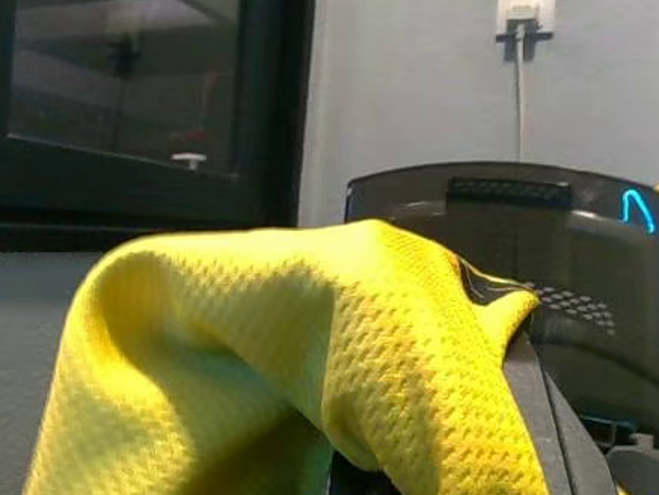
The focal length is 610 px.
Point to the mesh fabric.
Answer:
(346,414)

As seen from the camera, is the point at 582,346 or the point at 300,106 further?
the point at 300,106

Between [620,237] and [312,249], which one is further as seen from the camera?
[620,237]

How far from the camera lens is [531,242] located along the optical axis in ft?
2.27

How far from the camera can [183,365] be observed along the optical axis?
0.08 m

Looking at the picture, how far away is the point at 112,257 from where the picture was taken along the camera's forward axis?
0.268 ft

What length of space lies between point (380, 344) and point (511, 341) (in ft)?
0.10

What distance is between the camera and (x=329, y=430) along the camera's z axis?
6.7 centimetres

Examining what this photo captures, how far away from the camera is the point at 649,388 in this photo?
0.64 meters

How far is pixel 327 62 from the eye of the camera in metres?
0.98

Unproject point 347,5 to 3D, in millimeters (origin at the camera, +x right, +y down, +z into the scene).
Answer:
(30, -390, 975)

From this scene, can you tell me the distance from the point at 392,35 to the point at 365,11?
64 millimetres

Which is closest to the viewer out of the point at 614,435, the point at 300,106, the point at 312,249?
the point at 312,249

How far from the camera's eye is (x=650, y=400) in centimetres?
63.6

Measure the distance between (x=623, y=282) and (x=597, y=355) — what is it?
0.285 ft

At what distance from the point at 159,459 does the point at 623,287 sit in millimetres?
671

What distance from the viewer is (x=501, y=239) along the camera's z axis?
2.317ft

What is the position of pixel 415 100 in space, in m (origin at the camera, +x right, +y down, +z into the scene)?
(0.133, -0.226, 0.925)
